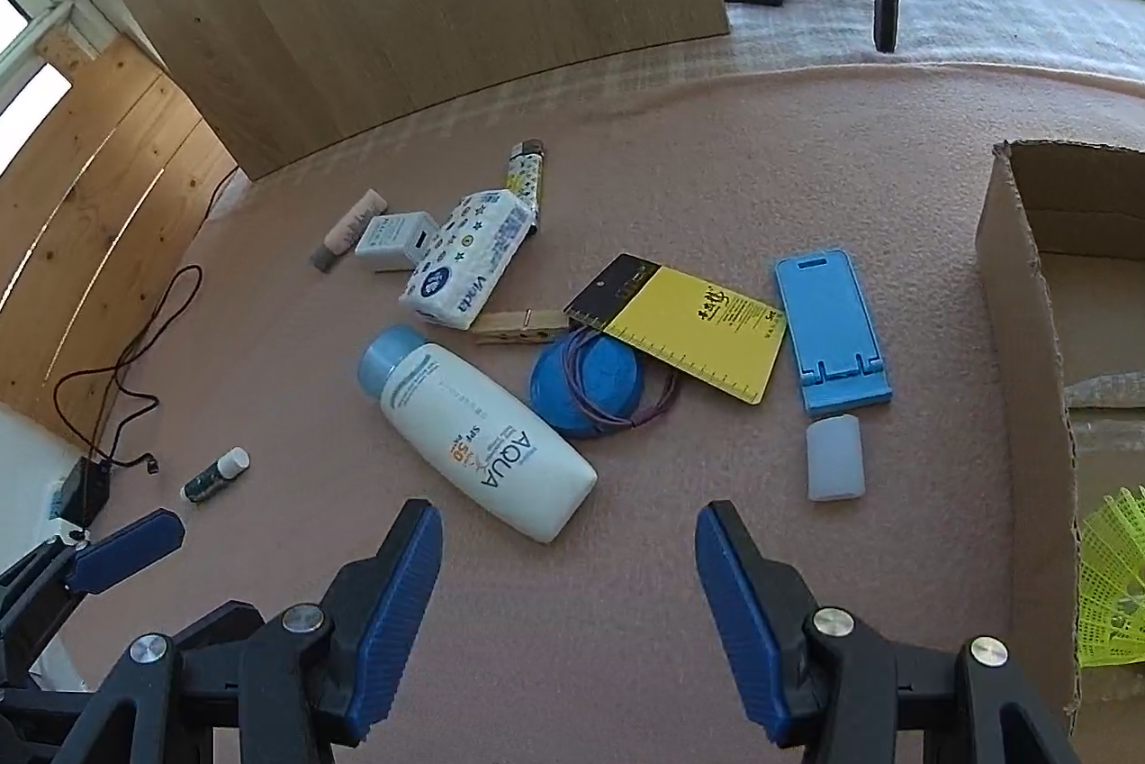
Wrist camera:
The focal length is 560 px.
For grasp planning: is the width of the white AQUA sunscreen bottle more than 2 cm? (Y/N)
Y.
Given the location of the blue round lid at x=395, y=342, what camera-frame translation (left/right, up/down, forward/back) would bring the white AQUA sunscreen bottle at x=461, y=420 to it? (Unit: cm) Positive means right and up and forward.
(-4.2, 3.6, 3.9)
